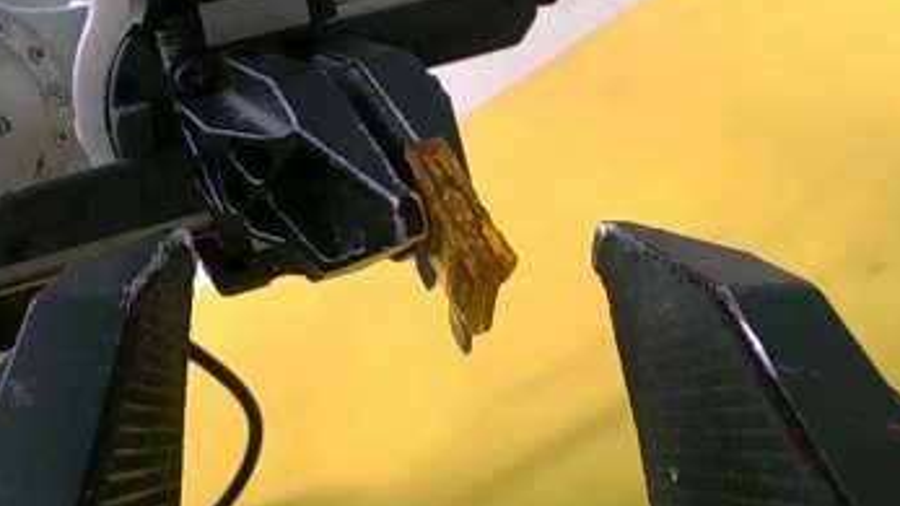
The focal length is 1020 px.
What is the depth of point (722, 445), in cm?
7.6
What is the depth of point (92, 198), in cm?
16.9
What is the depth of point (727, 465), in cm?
7.5
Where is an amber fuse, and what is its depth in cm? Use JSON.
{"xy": [460, 245], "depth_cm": 10.9}
